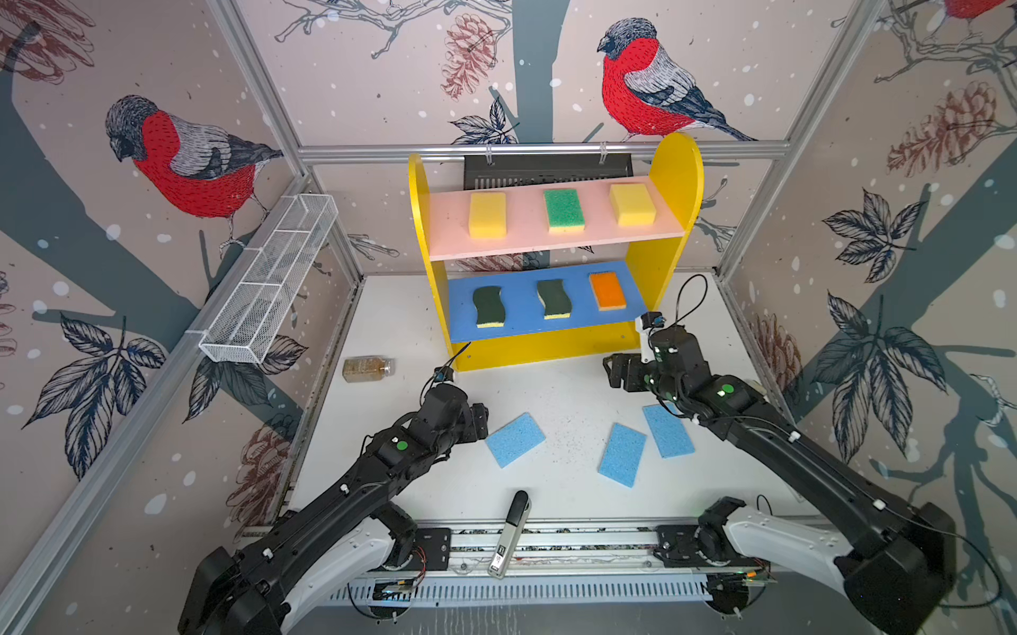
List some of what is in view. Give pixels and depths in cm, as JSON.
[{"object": "green yellow sponge", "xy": [564, 216], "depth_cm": 73.9}, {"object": "orange sponge", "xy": [609, 295], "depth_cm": 96.7}, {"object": "yellow shelf frame", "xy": [683, 177], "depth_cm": 68.1}, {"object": "pink upper shelf board", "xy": [526, 220], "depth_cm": 75.8}, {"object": "black vent panel", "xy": [481, 172], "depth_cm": 95.6}, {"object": "white wire mesh basket", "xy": [243, 330], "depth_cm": 70.8}]
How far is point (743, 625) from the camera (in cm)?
67.5
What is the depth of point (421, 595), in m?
0.705
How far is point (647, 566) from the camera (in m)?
0.726
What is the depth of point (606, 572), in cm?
72.4
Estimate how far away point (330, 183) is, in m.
1.022
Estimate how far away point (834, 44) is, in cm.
78.6
